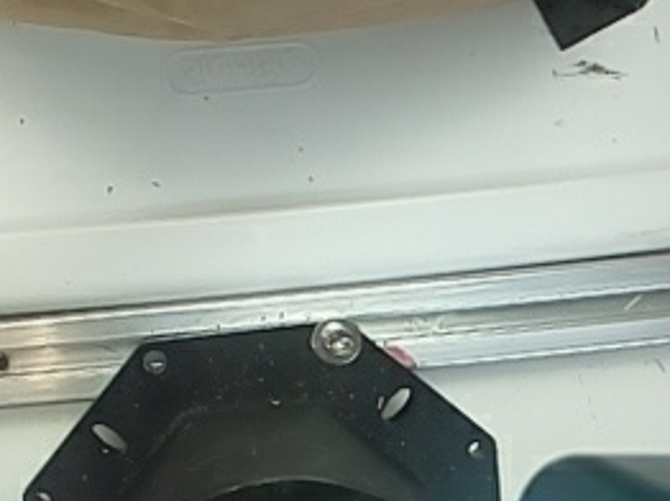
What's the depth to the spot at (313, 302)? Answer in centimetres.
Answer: 31.9 cm.
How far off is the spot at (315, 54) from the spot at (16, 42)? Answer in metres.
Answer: 0.110 m.
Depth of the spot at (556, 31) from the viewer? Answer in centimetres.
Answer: 32.1 cm.
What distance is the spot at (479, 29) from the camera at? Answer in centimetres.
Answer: 32.1 cm.
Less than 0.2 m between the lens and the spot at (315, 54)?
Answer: No.
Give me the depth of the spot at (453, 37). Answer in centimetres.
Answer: 31.9 cm.
